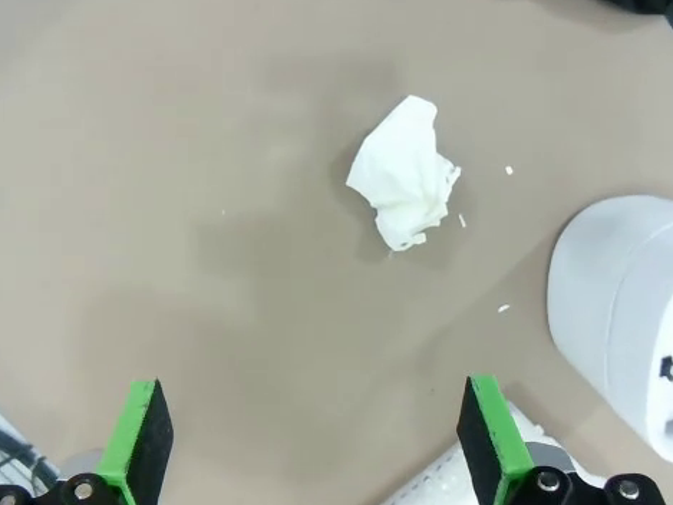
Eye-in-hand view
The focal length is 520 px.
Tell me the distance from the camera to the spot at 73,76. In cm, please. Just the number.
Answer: 30.2
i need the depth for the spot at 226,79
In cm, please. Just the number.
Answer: 30.7
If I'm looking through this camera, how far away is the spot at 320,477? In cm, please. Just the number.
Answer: 37.6
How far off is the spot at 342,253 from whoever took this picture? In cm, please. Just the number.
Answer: 33.5
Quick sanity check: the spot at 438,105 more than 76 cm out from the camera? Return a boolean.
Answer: False
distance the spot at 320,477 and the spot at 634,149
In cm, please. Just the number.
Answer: 33.7
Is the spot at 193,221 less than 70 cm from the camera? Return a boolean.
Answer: True
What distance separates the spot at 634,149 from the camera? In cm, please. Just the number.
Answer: 32.4
